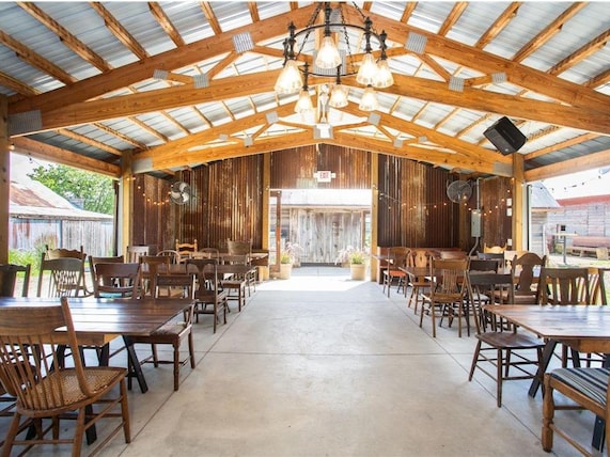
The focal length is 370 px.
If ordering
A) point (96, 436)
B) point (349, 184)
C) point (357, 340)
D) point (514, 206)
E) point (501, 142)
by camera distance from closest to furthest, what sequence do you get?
1. point (96, 436)
2. point (357, 340)
3. point (501, 142)
4. point (514, 206)
5. point (349, 184)

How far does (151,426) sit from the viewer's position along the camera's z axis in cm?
259

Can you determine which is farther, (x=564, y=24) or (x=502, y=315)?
(x=564, y=24)

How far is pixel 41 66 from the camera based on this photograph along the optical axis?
408 centimetres

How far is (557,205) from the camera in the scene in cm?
994

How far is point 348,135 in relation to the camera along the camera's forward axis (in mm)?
8768

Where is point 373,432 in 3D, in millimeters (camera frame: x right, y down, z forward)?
(467, 1391, 2477)

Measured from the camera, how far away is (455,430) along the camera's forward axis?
2.49 metres

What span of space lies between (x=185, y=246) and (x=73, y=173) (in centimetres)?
1273

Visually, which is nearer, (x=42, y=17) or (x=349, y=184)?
(x=42, y=17)

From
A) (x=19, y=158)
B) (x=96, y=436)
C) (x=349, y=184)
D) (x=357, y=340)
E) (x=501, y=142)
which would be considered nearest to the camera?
(x=96, y=436)

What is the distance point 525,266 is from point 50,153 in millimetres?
6942

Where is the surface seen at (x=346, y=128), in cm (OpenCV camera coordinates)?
(93, -222, 813)

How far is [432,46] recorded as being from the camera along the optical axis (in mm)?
4345

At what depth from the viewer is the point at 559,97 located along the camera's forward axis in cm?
439

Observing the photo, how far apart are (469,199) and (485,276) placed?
21.2 feet

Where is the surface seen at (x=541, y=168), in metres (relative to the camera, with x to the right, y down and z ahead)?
(4.54, -1.16, 6.90)

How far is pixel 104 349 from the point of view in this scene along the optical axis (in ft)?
9.34

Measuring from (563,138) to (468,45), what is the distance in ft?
9.95

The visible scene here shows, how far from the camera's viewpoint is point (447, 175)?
1002 centimetres

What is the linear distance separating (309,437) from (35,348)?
1.70m

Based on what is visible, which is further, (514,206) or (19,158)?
(19,158)

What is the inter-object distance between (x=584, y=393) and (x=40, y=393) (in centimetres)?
301
